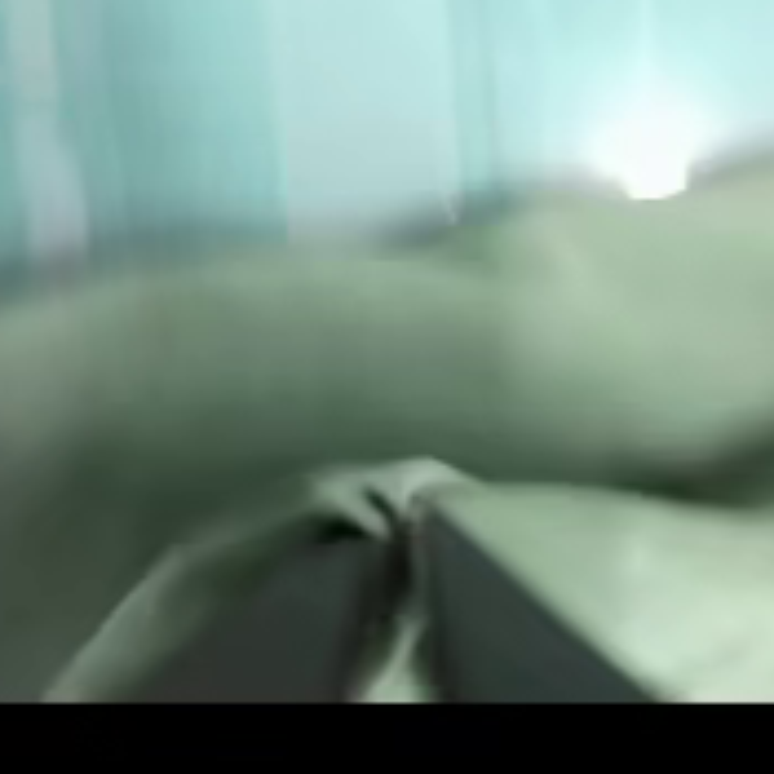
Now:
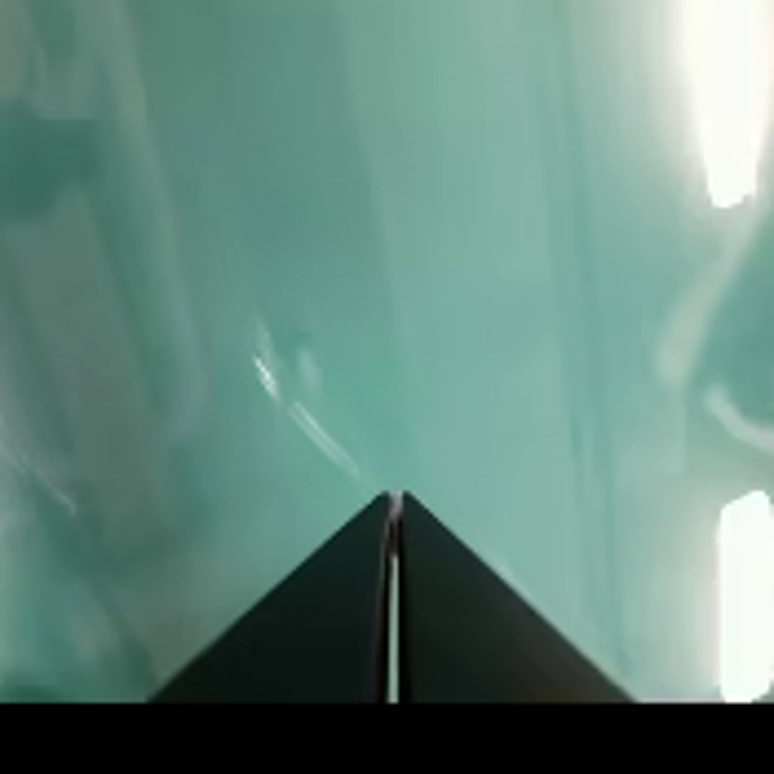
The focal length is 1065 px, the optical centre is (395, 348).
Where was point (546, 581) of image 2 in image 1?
out of view
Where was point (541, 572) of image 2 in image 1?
out of view
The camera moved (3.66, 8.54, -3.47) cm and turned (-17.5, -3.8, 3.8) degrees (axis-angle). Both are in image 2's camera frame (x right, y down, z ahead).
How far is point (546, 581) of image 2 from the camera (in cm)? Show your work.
Same point in image 1: out of view, so can't triangulate
Estimated depth: about 43.3 cm
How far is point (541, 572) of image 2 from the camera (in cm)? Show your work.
Same point in image 1: out of view, so can't triangulate
Estimated depth: about 43.1 cm
